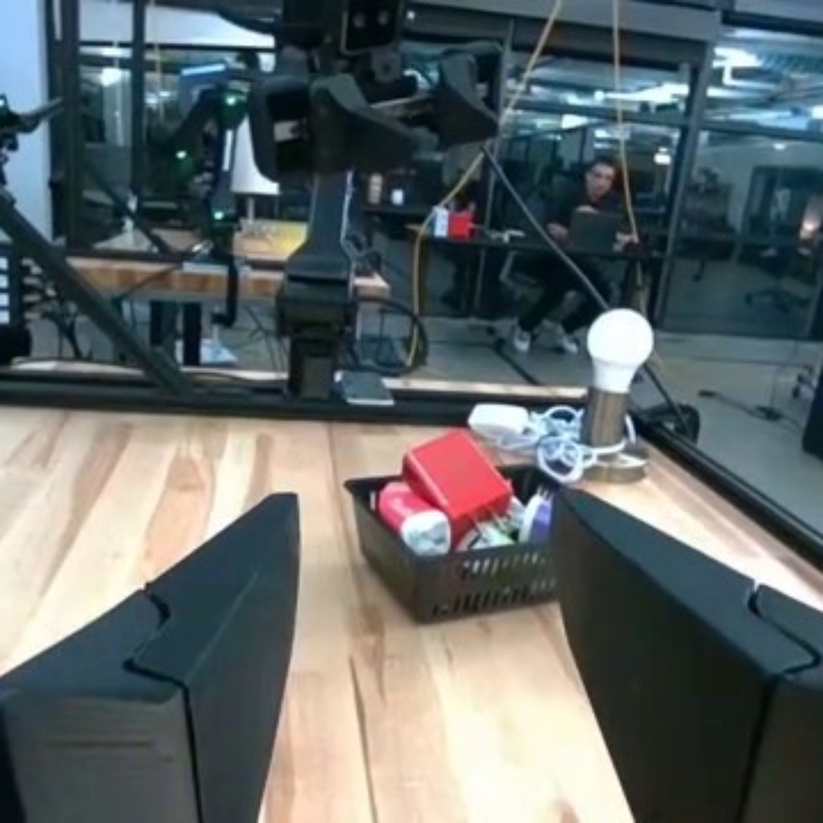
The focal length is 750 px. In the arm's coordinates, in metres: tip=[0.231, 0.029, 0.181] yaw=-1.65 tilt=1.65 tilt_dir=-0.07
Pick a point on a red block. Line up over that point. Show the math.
Red block: at (456, 478)
Where the gripper would land: below the image
Gap right in the image ≈ 0.044 m
Gap up in the image ≈ 0.325 m
Image right, in the arm's axes = (cos(yaw), sin(yaw)) = (cos(-1.65), sin(-1.65)) = (-0.079, -0.997)
Image up, in the arm's axes = (-sin(yaw), cos(yaw)) = (0.997, -0.079)
Move = gap right · image right + gap up · image up = 0.044 · (-0.079, -0.997) + 0.325 · (0.997, -0.079) = (0.321, -0.070) m
Target = tip + move = (0.231, 0.029) + (0.321, -0.070) = (0.552, -0.041) m
Distance to move = √(0.321² + (-0.070)²) = 0.329 m
Already lined up (within 0.02 m)? 0.329 ≥ 0.02, so no
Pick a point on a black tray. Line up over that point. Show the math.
Black tray: at (456, 547)
Where the gripper would land: below the image
Gap right in the image ≈ 0.046 m
Gap up in the image ≈ 0.309 m
Image right, in the arm's axes = (cos(yaw), sin(yaw)) = (cos(-1.65), sin(-1.65)) = (-0.079, -0.997)
Image up, in the arm's axes = (-sin(yaw), cos(yaw)) = (0.997, -0.079)
Move = gap right · image right + gap up · image up = 0.046 · (-0.079, -0.997) + 0.309 · (0.997, -0.079) = (0.304, -0.070) m
Target = tip + move = (0.231, 0.029) + (0.304, -0.070) = (0.535, -0.041) m
Distance to move = √(0.304² + (-0.070)²) = 0.312 m
Already lined up (within 0.02 m)? 0.312 ≥ 0.02, so no
